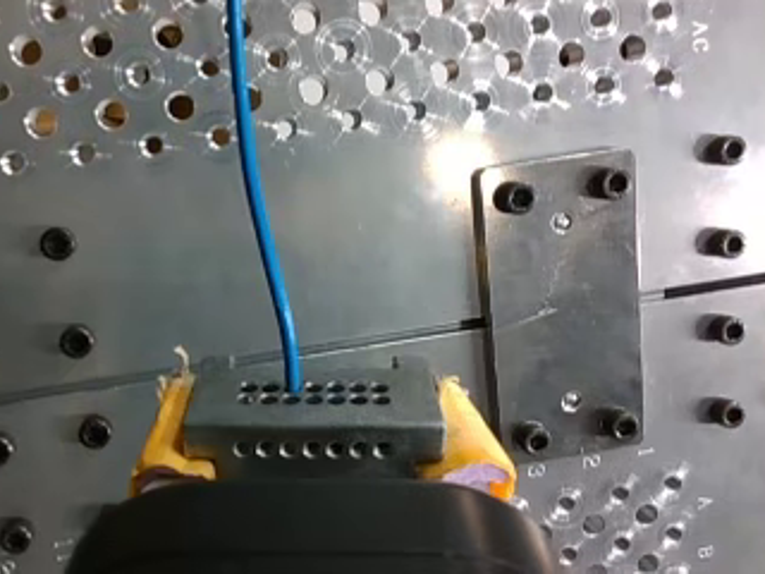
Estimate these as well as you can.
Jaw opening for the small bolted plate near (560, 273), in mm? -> 50 mm
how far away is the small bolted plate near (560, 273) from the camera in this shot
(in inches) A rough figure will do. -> 9 in
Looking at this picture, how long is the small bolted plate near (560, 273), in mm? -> 100 mm
